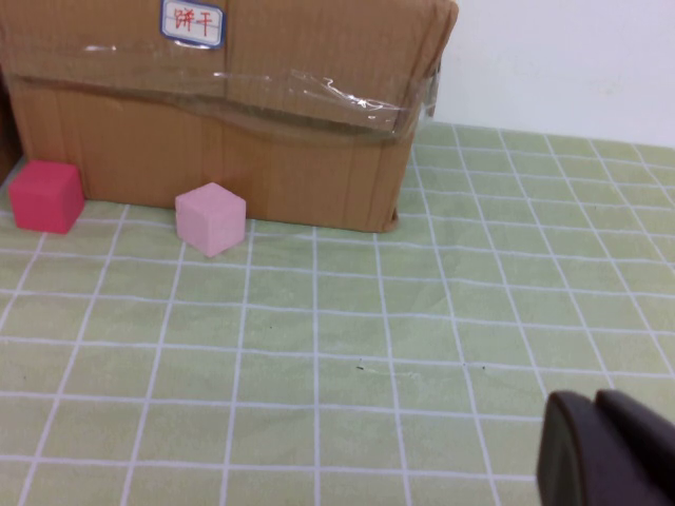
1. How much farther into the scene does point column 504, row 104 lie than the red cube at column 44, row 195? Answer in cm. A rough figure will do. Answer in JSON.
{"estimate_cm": 26}
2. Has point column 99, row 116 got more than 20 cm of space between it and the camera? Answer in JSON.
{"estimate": true}
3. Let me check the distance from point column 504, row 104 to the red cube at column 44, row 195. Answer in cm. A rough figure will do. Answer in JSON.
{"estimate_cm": 49}
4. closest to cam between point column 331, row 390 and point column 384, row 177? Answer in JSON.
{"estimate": "point column 331, row 390"}
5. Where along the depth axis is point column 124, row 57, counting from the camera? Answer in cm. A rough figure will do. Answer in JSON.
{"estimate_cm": 42}
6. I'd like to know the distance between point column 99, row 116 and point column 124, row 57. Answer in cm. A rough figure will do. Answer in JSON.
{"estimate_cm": 5}
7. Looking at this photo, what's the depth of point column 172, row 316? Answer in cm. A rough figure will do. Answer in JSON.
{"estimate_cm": 43}
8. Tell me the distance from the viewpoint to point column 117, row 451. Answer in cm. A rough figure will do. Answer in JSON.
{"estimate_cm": 35}
